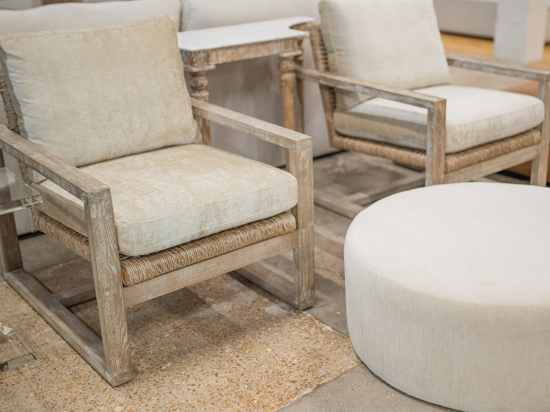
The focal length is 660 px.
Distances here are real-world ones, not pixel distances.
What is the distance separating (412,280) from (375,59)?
132cm

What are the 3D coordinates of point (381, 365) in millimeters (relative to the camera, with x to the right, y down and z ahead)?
(266, 398, 1652)

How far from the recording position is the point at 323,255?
243cm

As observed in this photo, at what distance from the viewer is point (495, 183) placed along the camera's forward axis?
1.97m

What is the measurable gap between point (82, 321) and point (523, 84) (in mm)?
2311

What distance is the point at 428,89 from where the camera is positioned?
2737mm

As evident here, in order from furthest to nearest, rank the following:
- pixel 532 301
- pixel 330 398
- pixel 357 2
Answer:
pixel 357 2, pixel 330 398, pixel 532 301

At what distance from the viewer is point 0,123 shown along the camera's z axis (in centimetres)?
230

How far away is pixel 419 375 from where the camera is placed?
5.14 feet

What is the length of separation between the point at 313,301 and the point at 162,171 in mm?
621

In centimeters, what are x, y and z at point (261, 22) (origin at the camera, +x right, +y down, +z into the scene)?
(-6, -80, 287)

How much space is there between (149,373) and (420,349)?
0.73 metres

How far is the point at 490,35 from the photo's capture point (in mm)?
6356

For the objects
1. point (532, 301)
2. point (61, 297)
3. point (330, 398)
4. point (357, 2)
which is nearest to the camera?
point (532, 301)

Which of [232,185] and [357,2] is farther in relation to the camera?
[357,2]

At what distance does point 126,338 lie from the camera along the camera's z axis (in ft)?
5.60

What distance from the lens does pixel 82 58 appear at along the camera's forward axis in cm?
194

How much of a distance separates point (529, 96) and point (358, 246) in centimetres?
142

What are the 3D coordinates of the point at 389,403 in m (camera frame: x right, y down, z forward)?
(0.28, 0.48, 1.62)

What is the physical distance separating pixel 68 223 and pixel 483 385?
45.4 inches

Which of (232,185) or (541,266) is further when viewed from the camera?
(232,185)

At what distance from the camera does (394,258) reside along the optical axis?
1.59 m

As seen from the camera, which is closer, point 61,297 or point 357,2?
point 61,297
